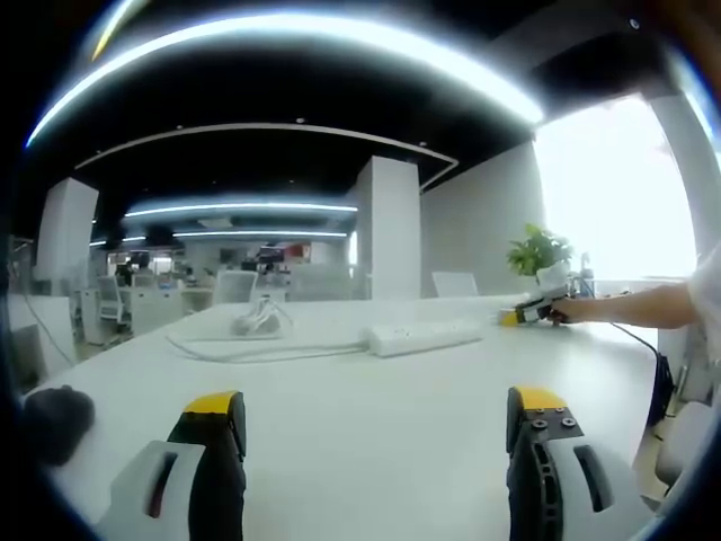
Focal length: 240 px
Input: I want to know how far the point at <373, 216> is from the camera.
Output: 3.0 meters.
Input: What distance is the point at <277, 196> from the camera at?
Output: 4.0 meters.
Input: What is the distance between the camera and the power strip at <426, 336>?
Output: 0.3 meters.
Input: I want to know how far the power strip at <426, 336> is from the potted plant at <539, 253>.
Output: 0.8 meters.
Input: What's the depth of the potted plant at <539, 253> in this frame?
Output: 0.8 meters.
Input: i need the depth for the point at <270, 360>
Output: 0.3 meters.
Input: How far off is the point at <368, 338> from whoever took this picture?
Output: 0.3 meters.
Input: How far does the point at <224, 283> sit from the point at <394, 273>?
Output: 2.1 meters.
